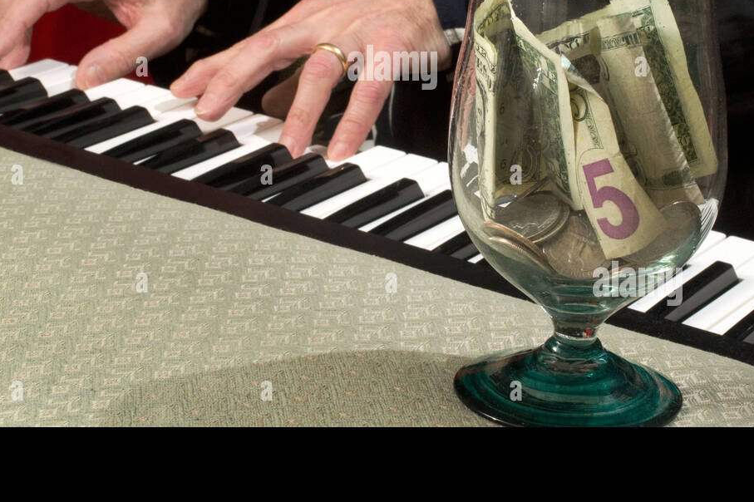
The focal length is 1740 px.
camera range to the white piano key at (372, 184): 108 centimetres.
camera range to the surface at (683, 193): 78 centimetres.
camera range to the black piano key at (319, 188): 106 centimetres.
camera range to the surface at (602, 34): 76 centimetres.
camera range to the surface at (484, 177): 78 centimetres.
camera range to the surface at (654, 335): 89 centimetres.
